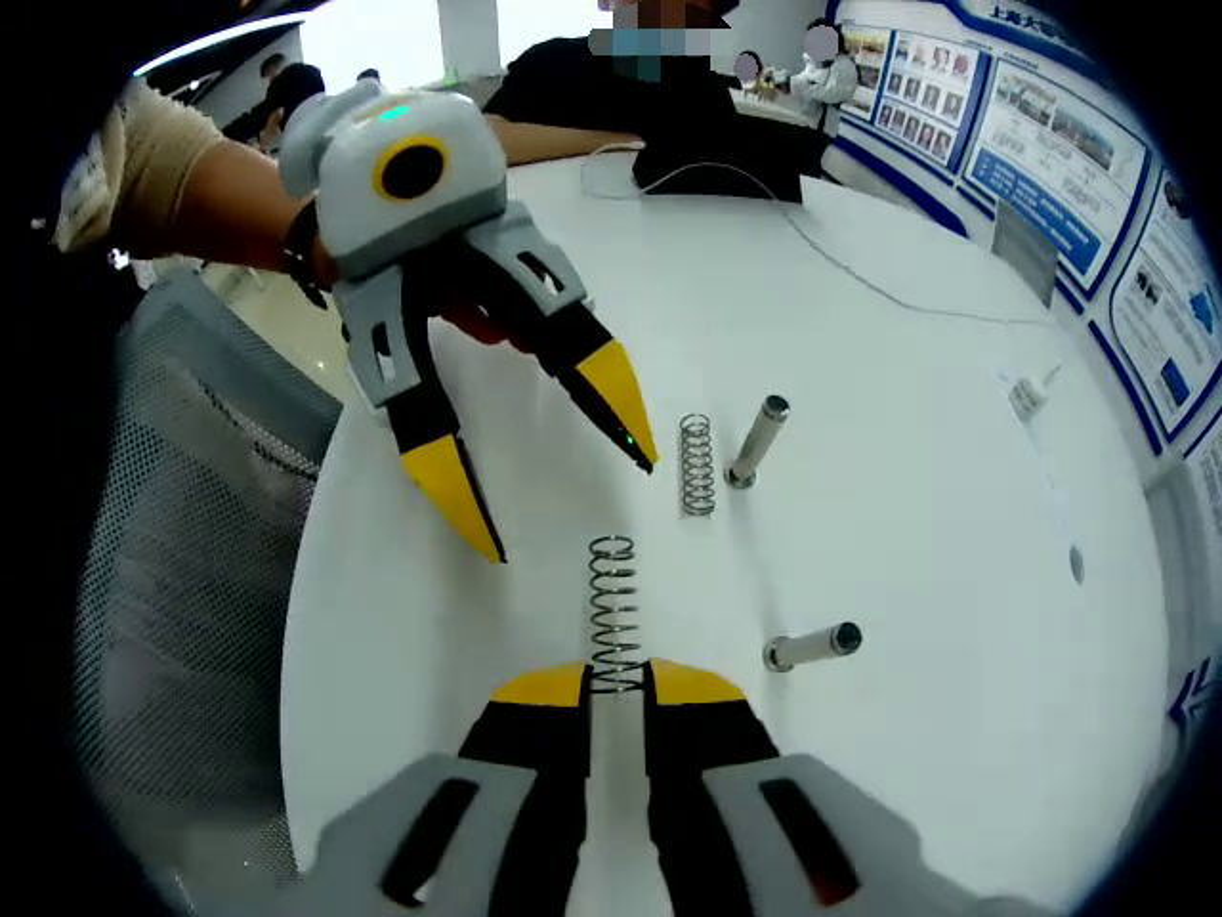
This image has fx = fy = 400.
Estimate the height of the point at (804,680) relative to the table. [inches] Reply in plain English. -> It's 0.0 in up.
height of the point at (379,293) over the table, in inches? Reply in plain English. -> It's 3.8 in up.
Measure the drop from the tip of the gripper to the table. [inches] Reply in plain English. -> The tips are 1.4 in up.
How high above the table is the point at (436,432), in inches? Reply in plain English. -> Its height is 2.8 in.
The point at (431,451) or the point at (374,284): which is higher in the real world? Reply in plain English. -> It's the point at (374,284).
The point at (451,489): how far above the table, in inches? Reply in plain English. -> It's 2.4 in up.
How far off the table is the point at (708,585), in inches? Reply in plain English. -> Its height is 0.0 in.
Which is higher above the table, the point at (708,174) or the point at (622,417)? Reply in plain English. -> It's the point at (622,417).
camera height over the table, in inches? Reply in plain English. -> It's 6.9 in up.
